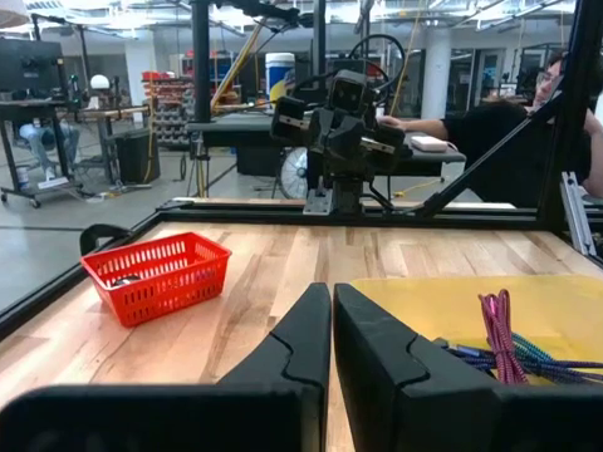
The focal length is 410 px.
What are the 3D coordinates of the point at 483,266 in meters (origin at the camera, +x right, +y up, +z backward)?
(0.223, -0.050, -0.503)

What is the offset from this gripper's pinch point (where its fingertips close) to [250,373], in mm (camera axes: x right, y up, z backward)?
(-16, -2, 49)

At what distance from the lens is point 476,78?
139.95 inches

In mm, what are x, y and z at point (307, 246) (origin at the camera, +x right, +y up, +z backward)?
(7, -28, -546)

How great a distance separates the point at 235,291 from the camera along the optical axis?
440 mm

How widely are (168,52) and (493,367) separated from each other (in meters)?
4.008

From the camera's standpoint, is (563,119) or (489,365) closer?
(489,365)

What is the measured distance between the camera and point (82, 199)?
3.075 m

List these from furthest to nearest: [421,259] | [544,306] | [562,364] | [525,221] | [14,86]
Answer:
[14,86] > [525,221] > [421,259] > [544,306] > [562,364]

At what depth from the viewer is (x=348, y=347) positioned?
3.25 inches

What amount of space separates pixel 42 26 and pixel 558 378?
432.0cm

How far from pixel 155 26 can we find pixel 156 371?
397.6 cm

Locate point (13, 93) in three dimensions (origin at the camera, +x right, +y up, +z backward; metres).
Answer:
(-2.311, 1.061, -3.189)

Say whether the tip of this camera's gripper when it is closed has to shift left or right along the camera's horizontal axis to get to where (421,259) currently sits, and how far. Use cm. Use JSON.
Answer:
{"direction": "right", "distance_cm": 14.5}

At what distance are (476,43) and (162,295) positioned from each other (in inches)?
151.72

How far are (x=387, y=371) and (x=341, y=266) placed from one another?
43.0 cm

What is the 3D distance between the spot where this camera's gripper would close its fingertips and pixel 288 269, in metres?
0.378

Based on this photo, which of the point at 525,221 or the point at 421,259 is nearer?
the point at 421,259

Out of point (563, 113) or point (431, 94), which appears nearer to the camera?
point (563, 113)

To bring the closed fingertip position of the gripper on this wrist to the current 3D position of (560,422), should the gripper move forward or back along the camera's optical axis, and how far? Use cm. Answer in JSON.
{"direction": "back", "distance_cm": 7.4}

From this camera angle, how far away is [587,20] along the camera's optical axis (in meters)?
0.588

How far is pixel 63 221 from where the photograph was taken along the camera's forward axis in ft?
8.724

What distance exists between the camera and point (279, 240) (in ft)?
1.842

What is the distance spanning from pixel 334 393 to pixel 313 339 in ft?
0.842

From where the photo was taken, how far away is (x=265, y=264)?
498mm

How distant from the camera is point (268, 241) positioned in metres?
0.558

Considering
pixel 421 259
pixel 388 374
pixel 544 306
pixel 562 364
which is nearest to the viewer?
pixel 388 374
